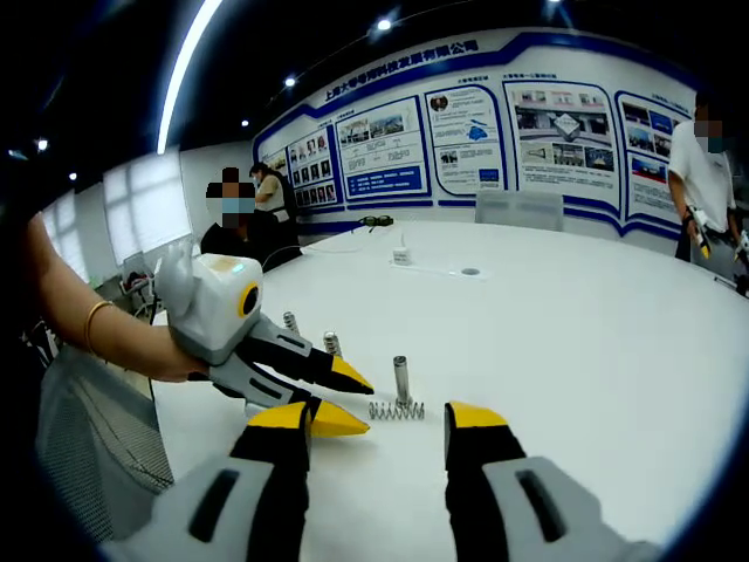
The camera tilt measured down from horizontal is 22°.
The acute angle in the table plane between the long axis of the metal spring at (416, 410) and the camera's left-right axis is 9°.
